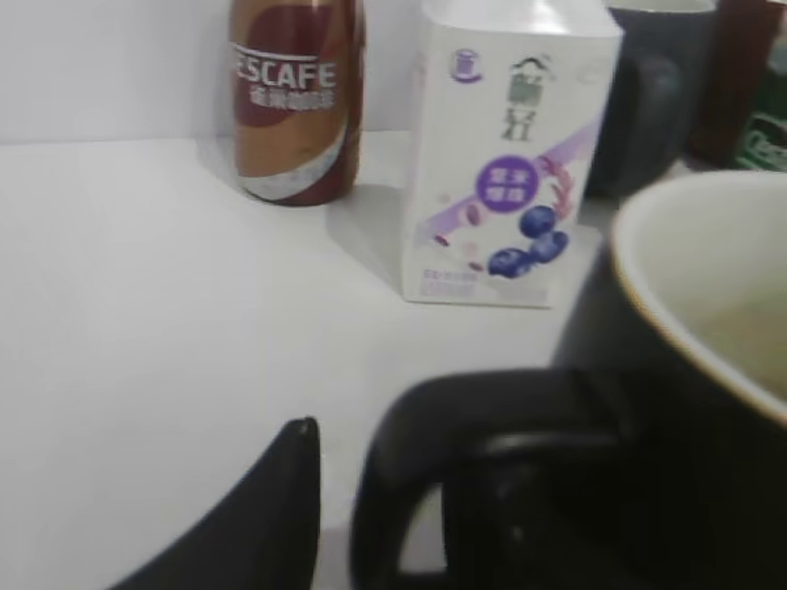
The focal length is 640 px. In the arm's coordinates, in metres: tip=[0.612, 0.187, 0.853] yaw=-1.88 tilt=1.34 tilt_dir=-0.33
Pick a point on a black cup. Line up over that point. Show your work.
Black cup: pixel (665, 49)
Spot straight below the gripper: (367, 579)
Error right in the picture: about 0.114 m
Error up in the picture: about 0.197 m
Picture right, in the arm's axes = (cos(yaw), sin(yaw)) = (cos(-1.88), sin(-1.88)) = (-0.304, -0.953)
Picture up, in the arm's axes = (-sin(yaw), cos(yaw)) = (0.953, -0.304)
Move = error right * picture right + error up * picture up = 0.114 * (-0.304, -0.953) + 0.197 * (0.953, -0.304) = (0.153, -0.169) m
Target = tip + move = (0.612, 0.187) + (0.153, -0.169) = (0.765, 0.018) m
Length of the move = sqrt(0.153^2 + (-0.169)^2) = 0.228 m
Lined up already (within 0.02 m)? 0.228 >= 0.02, so no
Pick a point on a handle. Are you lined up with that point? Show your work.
Handle: pixel (453, 425)
Spot straight below the gripper: (367, 579)
Error right in the picture: about 0.004 m
Error up in the picture: about -0.021 m (measured in the arm's xy plane; from this camera angle, the point appears above the landing spot)
Picture right, in the arm's axes = (cos(yaw), sin(yaw)) = (cos(-1.88), sin(-1.88)) = (-0.304, -0.953)
Picture up, in the arm's axes = (-sin(yaw), cos(yaw)) = (0.953, -0.304)
Move = error right * picture right + error up * picture up = 0.004 * (-0.304, -0.953) + (-0.021) * (0.953, -0.304) = (-0.021, 0.003) m
Target = tip + move = (0.612, 0.187) + (-0.021, 0.003) = (0.591, 0.190) m
Length of the move = sqrt((-0.021)^2 + 0.003^2) = 0.021 m
Lined up (within 0.02 m)? 0.021 >= 0.02, so no
